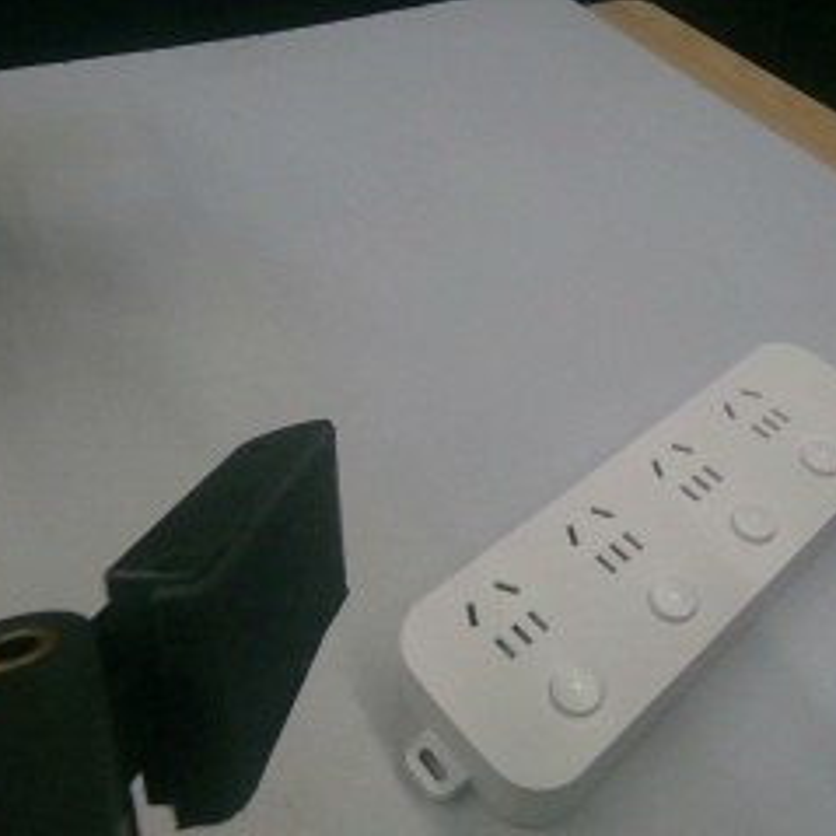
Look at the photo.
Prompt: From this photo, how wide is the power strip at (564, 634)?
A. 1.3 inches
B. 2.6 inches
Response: B.

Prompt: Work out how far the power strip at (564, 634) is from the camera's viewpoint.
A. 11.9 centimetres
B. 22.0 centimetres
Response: B.

